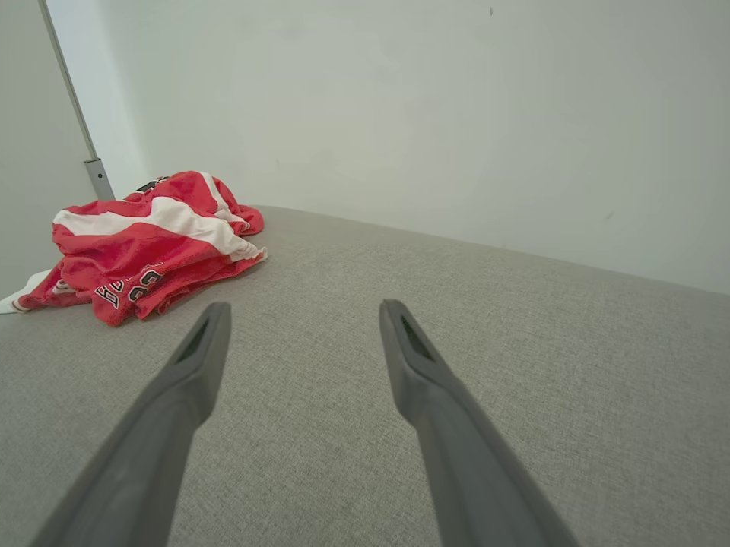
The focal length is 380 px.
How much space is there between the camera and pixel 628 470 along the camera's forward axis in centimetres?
18.4

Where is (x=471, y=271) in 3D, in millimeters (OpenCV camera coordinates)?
(97, -1, 357)

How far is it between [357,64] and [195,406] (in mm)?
650

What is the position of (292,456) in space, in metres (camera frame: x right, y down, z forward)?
(-0.040, 0.103, 0.196)

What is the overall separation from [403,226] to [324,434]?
0.522 m

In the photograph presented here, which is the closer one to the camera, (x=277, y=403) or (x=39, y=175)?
(x=277, y=403)

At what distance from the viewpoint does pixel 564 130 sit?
0.514m

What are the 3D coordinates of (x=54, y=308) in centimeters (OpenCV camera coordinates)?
(-32.7, 3.5, 34.8)

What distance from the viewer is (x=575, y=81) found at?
48.8 cm

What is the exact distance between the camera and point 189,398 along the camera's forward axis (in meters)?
0.076

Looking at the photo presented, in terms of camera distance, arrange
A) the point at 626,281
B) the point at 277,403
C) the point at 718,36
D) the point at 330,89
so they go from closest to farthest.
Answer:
1. the point at 277,403
2. the point at 626,281
3. the point at 718,36
4. the point at 330,89

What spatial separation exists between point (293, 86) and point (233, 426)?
64.9 cm

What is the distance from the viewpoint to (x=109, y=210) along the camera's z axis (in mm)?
362

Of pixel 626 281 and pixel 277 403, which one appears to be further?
pixel 626 281

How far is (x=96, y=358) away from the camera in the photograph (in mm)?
276

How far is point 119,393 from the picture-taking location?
243 mm

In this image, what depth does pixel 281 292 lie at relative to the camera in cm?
33.2

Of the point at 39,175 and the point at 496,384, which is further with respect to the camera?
the point at 39,175

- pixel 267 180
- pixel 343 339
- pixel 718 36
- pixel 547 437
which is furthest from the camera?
pixel 267 180

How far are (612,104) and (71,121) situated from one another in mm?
1130

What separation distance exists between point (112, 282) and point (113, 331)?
0.044 meters

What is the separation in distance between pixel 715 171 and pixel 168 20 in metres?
0.978

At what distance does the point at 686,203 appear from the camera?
1.573 ft
